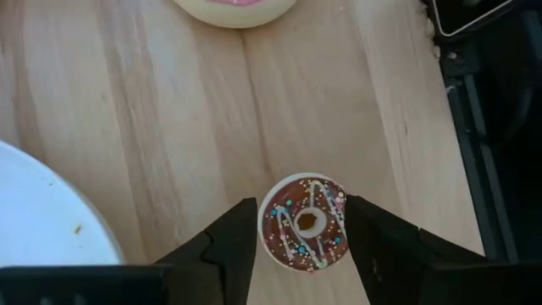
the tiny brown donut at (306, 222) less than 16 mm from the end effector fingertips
no

